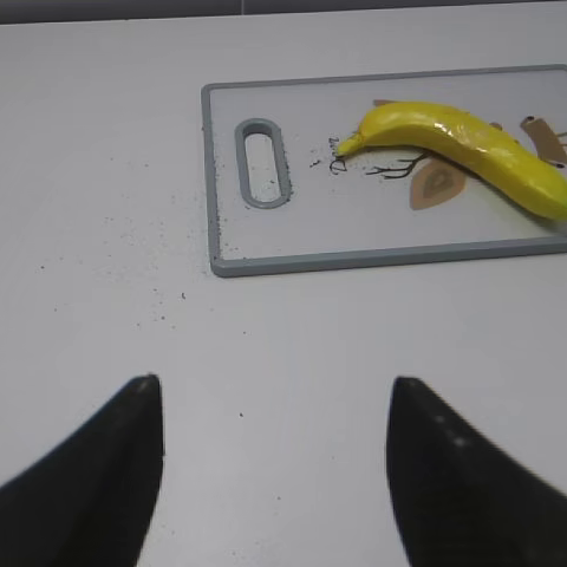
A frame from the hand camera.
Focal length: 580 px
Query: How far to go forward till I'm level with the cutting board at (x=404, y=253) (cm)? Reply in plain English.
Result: Roughly 29.4 centimeters.
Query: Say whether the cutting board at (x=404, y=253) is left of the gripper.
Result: No
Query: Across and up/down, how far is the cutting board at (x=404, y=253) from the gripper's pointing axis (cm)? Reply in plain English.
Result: The gripper should go 9.7 centimeters to the right and 6.4 centimeters down.
